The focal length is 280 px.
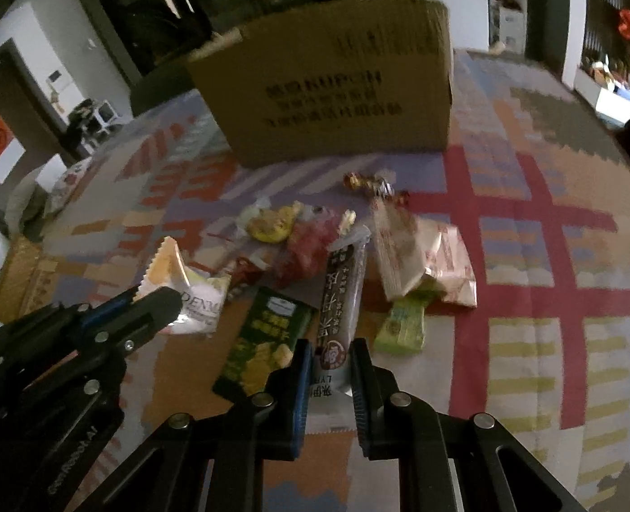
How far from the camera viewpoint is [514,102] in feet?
0.910

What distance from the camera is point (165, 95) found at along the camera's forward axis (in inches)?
29.20

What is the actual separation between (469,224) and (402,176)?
0.256 ft

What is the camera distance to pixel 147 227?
0.321 m

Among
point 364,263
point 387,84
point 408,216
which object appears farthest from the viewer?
point 387,84

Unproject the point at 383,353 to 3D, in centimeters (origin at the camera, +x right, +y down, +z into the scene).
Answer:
(4.4, 6.3, 16.7)

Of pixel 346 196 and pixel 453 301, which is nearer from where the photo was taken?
pixel 453 301

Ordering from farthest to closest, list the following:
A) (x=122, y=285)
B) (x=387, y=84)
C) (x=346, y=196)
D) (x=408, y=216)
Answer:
1. (x=122, y=285)
2. (x=346, y=196)
3. (x=387, y=84)
4. (x=408, y=216)

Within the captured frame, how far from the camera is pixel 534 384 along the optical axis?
12.4cm

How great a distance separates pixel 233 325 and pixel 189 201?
188 mm

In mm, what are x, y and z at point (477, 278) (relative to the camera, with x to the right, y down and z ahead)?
(116, 15, 175)

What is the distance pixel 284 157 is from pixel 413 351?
0.234m

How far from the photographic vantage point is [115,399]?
0.221ft

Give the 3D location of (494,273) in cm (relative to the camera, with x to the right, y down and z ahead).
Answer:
(13.1, 1.1, 17.3)

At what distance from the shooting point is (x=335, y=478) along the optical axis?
131 millimetres

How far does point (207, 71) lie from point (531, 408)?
1.201 ft

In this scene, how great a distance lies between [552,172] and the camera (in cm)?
20.2

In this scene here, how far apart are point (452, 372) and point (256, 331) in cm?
13.5

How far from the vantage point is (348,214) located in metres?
0.228

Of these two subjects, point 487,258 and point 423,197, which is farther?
point 423,197

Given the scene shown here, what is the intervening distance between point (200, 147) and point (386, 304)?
375 mm

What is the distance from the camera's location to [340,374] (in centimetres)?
10.5

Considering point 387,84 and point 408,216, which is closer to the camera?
point 408,216
